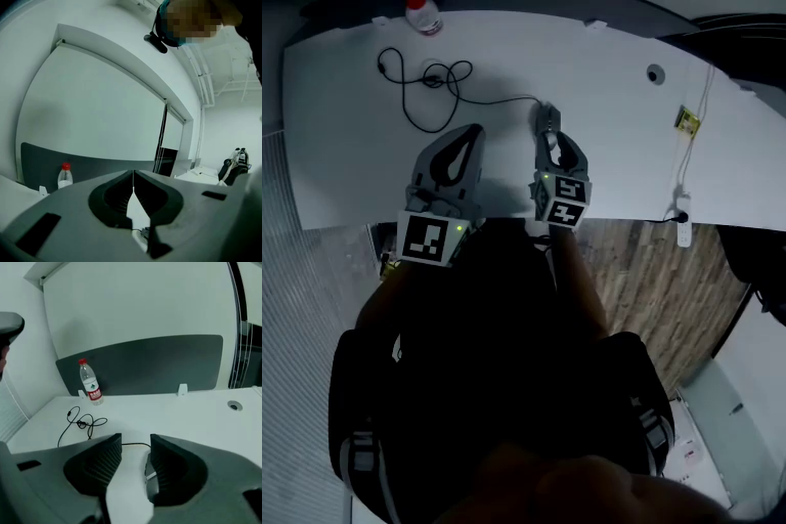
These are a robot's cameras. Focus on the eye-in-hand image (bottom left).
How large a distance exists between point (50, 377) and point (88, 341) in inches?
16.70

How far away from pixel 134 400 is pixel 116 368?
0.163m

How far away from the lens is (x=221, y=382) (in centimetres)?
49.0

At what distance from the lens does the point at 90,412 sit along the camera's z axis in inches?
16.82

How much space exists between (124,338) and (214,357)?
44.7 cm

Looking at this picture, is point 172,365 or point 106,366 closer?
point 172,365

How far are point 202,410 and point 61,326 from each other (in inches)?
36.78

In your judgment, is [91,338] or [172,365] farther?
[91,338]

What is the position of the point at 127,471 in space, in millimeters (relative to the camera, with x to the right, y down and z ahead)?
(-9, 198, 206)

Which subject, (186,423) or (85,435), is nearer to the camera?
(186,423)

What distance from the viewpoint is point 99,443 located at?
0.263ft

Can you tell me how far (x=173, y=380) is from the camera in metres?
0.374

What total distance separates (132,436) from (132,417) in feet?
0.268

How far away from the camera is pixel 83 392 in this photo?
52.2 cm

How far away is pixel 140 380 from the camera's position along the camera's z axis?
1.342 ft

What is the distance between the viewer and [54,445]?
29.4 cm

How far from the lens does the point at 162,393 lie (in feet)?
1.388

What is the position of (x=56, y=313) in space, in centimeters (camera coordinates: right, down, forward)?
(-52.3, -54.4, 44.7)

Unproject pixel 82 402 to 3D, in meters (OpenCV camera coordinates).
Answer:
(-0.273, 0.052, 0.512)

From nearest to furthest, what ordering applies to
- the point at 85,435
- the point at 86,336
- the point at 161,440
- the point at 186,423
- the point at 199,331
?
1. the point at 161,440
2. the point at 186,423
3. the point at 85,435
4. the point at 199,331
5. the point at 86,336

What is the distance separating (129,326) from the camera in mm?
446

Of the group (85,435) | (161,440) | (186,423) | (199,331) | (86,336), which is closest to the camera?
(161,440)

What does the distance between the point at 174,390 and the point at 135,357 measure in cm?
22.0
